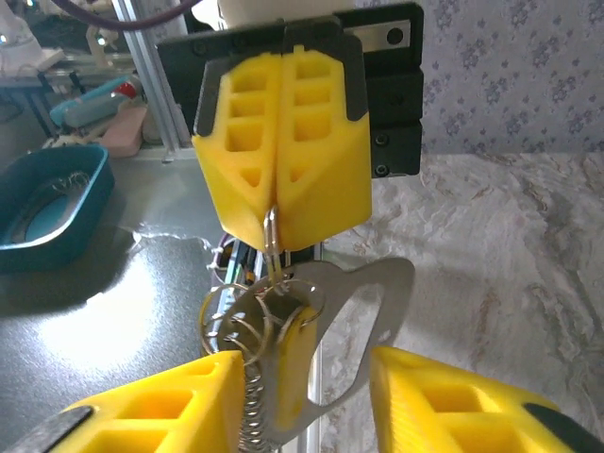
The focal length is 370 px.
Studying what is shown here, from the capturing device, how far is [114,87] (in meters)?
0.876

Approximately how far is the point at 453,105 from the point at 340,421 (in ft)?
1.881

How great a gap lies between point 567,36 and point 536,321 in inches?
18.58

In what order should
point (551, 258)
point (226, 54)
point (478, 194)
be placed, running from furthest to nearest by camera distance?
point (478, 194), point (551, 258), point (226, 54)

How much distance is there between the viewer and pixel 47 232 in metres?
0.580

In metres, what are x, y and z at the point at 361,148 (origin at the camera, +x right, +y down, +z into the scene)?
(0.016, -0.021, 0.099)

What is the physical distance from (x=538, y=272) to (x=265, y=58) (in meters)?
0.497

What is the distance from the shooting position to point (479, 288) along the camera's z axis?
0.468 meters

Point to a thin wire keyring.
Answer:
(272, 235)

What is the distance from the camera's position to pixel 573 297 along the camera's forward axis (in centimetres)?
45.1

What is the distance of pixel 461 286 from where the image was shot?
472 mm

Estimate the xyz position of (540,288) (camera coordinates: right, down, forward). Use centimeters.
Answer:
(30.1, 7.8, 46.4)

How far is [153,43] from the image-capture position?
62.3cm

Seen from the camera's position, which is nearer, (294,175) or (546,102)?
(294,175)

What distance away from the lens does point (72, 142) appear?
77.6 cm

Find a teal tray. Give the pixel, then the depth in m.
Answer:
[47, 203], 0.633 m

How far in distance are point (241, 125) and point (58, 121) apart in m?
0.901

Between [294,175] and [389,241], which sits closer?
[294,175]

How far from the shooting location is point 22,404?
39.3 cm
